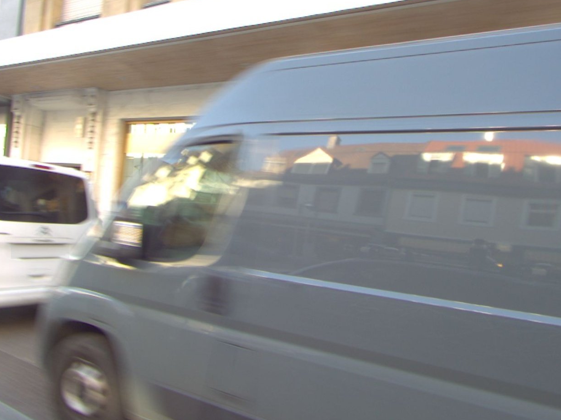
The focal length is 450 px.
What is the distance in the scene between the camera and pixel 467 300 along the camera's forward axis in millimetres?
1773

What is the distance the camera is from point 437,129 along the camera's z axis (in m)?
1.91

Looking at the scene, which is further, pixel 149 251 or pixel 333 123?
pixel 149 251

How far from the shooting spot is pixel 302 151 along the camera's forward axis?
2.20m

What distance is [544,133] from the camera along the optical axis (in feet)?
5.71

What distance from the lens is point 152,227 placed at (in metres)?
2.68

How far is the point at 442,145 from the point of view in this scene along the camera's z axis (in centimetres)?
191

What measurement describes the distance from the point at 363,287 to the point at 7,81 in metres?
9.31

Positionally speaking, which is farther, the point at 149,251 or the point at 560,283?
the point at 149,251

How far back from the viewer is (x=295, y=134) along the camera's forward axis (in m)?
2.22

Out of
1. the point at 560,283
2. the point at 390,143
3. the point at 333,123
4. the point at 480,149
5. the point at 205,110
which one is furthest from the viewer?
the point at 205,110

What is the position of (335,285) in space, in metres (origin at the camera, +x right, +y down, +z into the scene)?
(0.25, 0.33, 2.01)

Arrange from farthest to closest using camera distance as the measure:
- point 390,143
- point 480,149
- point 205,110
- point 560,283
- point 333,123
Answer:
1. point 205,110
2. point 333,123
3. point 390,143
4. point 480,149
5. point 560,283

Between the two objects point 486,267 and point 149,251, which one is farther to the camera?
point 149,251

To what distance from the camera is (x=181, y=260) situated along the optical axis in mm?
2357

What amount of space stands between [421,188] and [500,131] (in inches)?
14.1

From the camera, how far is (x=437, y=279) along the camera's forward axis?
5.97ft

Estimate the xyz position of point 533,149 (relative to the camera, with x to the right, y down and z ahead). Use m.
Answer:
(0.96, -0.22, 1.75)

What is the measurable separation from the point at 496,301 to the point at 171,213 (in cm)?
175

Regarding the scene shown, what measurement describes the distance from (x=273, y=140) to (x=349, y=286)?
81 cm

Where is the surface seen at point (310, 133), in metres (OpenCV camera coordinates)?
(0.14, -0.35, 2.19)

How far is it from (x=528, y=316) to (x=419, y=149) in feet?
2.47

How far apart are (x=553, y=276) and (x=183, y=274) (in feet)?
5.63
